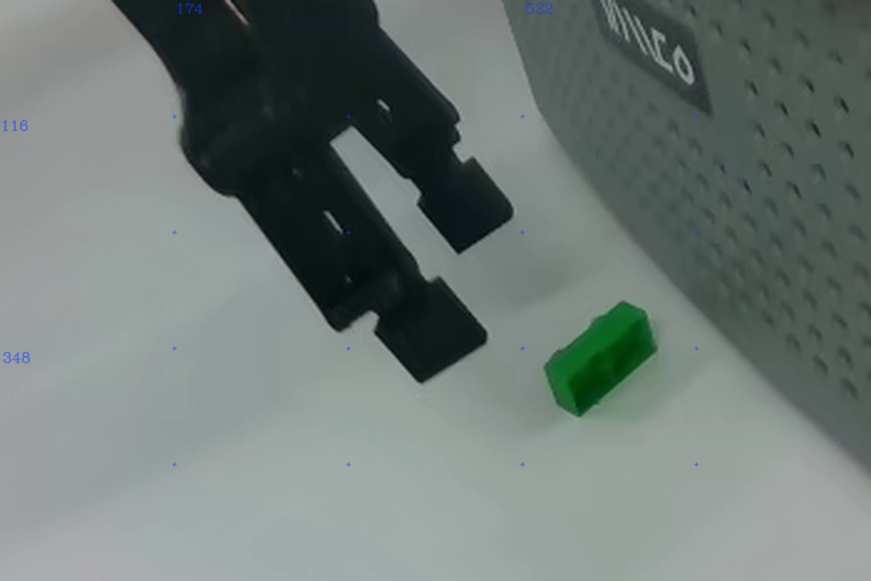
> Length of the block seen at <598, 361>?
1.3 inches
